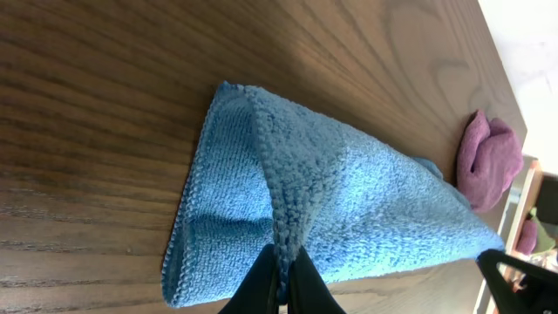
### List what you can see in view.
A blue cloth, a bunched pink item that looks like fabric, a wood-grain surface, a white area at the upper right and dark gripper fingers.

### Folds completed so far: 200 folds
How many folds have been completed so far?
200 folds have been completed so far.

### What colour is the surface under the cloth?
Brown wood grain

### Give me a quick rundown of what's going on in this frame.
A partly folded blue cloth is on a brown wood-grain surface, with the dark gripper fingers at the bottom and right edges. One corner of the cloth is raised near the right-hand finger. Something pink and bunched up sits off to the right, near a white area.

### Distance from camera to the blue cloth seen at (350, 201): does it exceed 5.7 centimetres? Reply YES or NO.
YES

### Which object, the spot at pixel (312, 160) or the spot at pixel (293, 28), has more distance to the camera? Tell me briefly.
I'd go with the spot at pixel (293, 28).

